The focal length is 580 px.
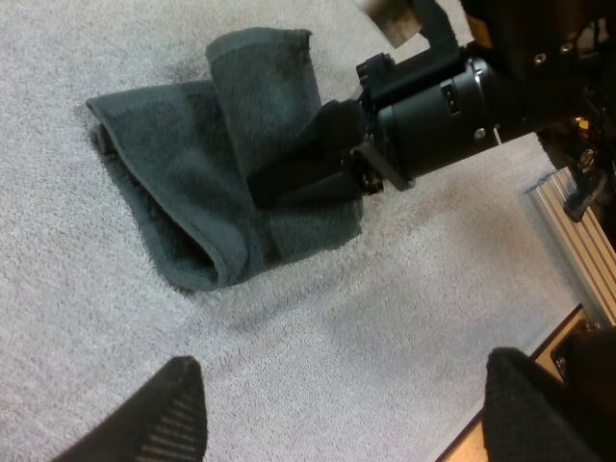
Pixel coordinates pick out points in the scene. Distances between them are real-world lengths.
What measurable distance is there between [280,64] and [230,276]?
124 millimetres

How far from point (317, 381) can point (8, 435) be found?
0.177 meters

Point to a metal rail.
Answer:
(573,241)

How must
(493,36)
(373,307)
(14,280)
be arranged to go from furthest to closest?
(373,307)
(14,280)
(493,36)

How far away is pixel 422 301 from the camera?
0.457 meters

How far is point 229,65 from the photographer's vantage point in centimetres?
29.3

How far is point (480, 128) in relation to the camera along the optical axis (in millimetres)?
279

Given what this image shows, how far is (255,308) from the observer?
1.218 feet

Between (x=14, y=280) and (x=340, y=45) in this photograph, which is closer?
(x=14, y=280)

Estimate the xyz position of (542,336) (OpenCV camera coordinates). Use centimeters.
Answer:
(19.8, 8.5, 52.9)

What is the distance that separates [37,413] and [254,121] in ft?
0.580

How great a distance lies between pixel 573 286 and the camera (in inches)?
22.83

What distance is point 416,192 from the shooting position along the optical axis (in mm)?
498

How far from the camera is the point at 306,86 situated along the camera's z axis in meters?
0.302

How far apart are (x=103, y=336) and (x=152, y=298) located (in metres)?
0.034

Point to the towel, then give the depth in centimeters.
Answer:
(269, 95), 29.4 centimeters

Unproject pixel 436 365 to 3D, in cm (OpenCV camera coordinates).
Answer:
(8.7, 9.3, 44.4)

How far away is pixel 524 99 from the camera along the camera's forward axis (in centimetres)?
27.0

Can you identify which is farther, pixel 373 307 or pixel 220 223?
pixel 373 307
